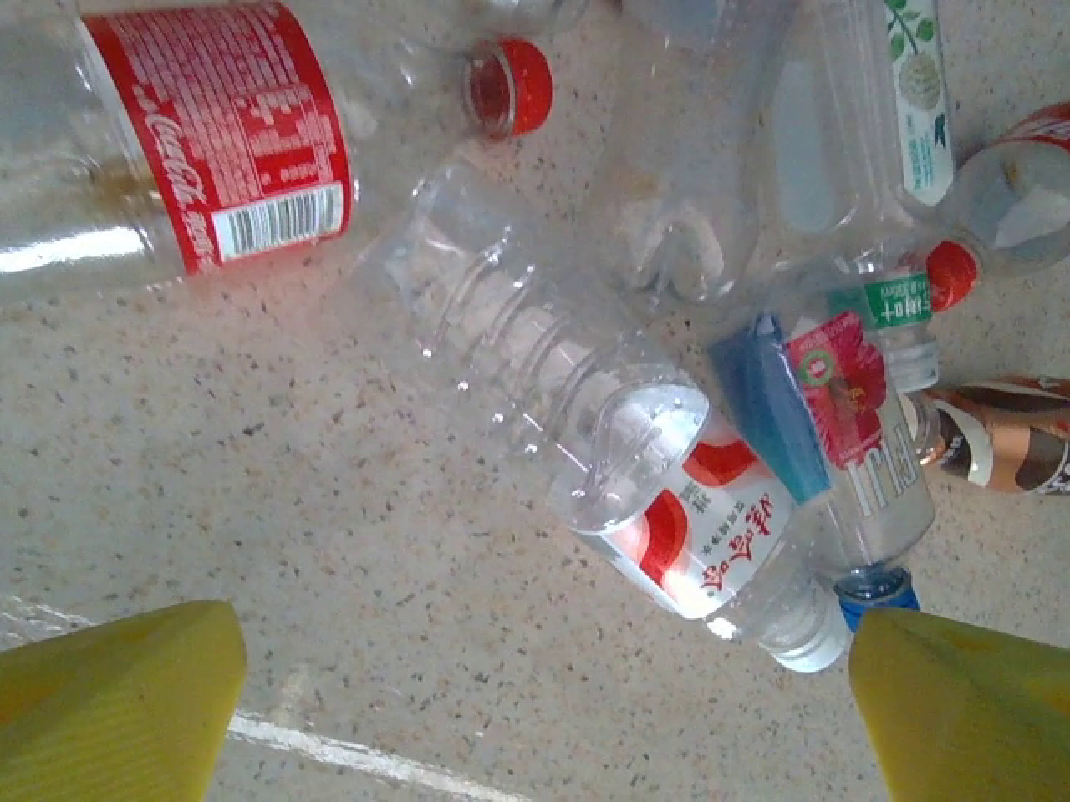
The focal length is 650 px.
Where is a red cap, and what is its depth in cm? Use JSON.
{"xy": [953, 266], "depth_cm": 27.4}
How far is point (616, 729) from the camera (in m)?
0.262
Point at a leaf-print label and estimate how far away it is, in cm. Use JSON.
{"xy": [708, 533], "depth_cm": 20.0}
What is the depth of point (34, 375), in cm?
18.2
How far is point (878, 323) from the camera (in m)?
0.259
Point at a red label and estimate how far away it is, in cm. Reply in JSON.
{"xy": [221, 84], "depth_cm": 14.8}
